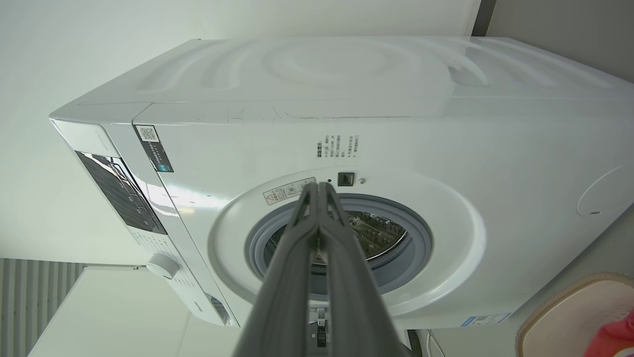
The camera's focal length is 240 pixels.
Does pixel (198,265) sit beyond the 930 mm mark from the camera? True or false?
false
Looking at this photo, what's the depth of pixel (101,239)? (in mm)
1280 mm
Pixel (102,42) and pixel (67,316): which one is nearer to the camera?
pixel (102,42)
So how far away from us is pixel (469,331) in this picture? (in mm)
814 mm
Measure pixel (67,316) to pixel (503,330), straight line. (in mm)
1946 mm
